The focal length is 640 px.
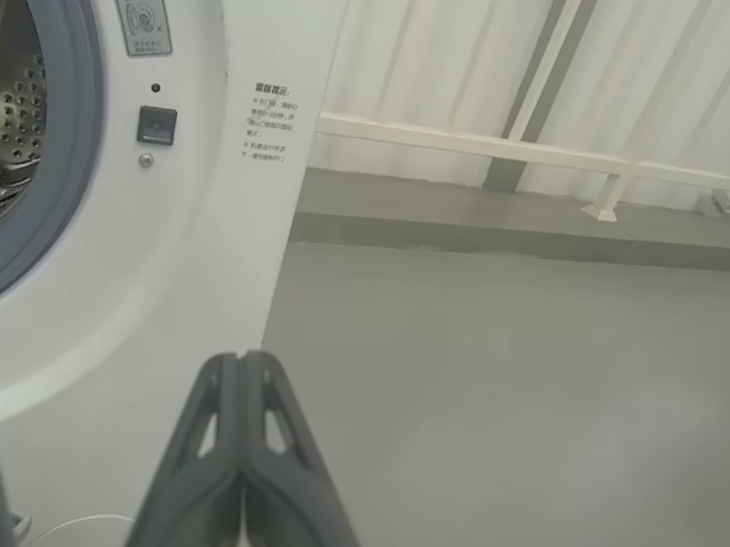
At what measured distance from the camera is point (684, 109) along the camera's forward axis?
1600mm

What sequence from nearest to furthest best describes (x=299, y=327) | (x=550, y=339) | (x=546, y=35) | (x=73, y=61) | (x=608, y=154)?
(x=73, y=61) < (x=299, y=327) < (x=550, y=339) < (x=546, y=35) < (x=608, y=154)

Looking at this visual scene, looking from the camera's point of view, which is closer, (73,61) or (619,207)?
(73,61)

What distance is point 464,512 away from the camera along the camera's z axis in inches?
31.23

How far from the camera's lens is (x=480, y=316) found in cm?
125.0

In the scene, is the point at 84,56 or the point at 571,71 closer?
the point at 84,56

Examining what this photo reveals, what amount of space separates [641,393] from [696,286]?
640 millimetres

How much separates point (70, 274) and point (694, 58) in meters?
1.538

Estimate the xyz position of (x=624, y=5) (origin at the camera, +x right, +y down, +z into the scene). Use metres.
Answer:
(0.545, -0.569, 1.444)

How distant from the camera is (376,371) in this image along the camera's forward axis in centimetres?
99.6

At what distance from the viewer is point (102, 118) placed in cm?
33.3

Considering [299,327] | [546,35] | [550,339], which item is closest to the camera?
[299,327]

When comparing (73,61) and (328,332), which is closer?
(73,61)

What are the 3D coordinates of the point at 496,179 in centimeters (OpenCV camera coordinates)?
(32.0, -23.4, 166.9)

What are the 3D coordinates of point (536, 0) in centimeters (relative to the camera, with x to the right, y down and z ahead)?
(34.9, -56.2, 137.7)

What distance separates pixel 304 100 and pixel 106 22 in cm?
11.3

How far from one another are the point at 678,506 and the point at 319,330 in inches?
21.48

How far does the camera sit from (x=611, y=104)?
1.559 metres

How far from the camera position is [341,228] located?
1.366m

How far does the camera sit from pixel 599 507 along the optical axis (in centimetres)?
88.0

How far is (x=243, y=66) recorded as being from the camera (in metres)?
0.333

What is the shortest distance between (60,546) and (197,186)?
12.58 inches

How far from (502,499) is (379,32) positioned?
2.880 feet
